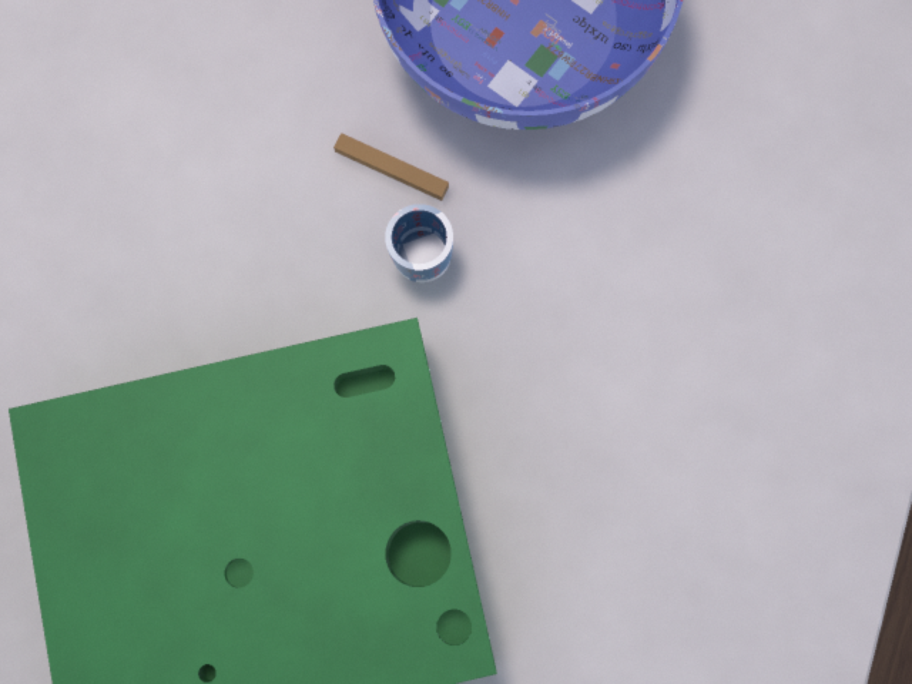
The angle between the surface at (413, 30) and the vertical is 41 degrees.
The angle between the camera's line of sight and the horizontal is 80 degrees.
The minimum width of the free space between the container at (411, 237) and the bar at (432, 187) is 0.016 m.
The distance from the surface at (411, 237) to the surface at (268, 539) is 0.189 m.
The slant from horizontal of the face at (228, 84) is 0 degrees.
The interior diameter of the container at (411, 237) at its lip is 0.030 m.
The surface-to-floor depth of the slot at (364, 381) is 0.015 m.
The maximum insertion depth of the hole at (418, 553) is 0.024 m.
